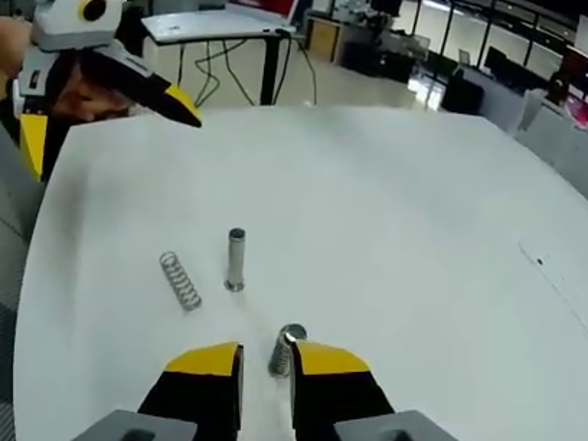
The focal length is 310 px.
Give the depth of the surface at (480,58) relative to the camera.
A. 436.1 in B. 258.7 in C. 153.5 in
C

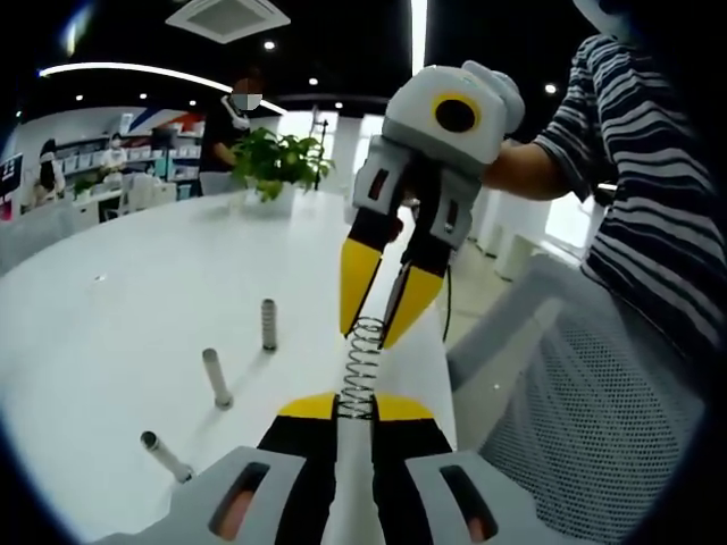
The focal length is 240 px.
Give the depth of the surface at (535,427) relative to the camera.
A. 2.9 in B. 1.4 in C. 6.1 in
C

